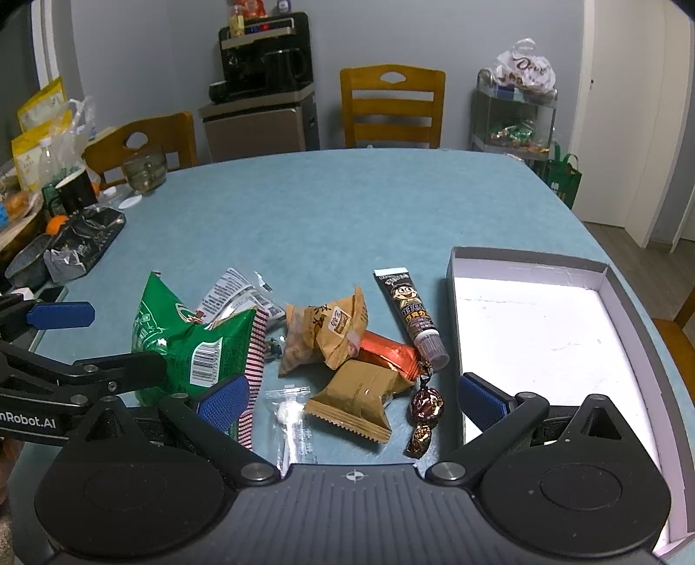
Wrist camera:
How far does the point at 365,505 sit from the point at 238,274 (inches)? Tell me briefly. Just about 10.8 inches.
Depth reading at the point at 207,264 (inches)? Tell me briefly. The depth is 14.8 inches.
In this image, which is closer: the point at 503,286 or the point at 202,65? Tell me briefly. The point at 503,286 is closer to the camera.
